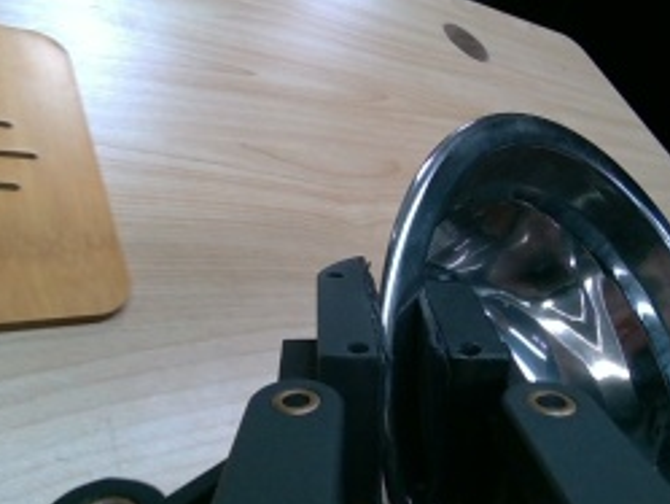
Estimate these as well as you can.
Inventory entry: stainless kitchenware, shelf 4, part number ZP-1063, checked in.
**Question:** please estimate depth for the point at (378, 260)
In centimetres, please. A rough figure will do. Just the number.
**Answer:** 28

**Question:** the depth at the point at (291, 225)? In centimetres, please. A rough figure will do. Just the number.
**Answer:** 26

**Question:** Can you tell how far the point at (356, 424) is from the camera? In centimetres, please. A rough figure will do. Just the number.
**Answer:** 8

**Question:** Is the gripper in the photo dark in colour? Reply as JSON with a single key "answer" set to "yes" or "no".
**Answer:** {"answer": "yes"}

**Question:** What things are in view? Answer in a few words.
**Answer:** Metal bowl, wooden board, table, gripper

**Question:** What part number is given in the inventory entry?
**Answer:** The part number is ZP-1063.

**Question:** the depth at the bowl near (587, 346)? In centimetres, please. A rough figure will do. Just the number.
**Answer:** 19

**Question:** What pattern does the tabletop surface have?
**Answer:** The tabletop has a pale wood-grain pattern.

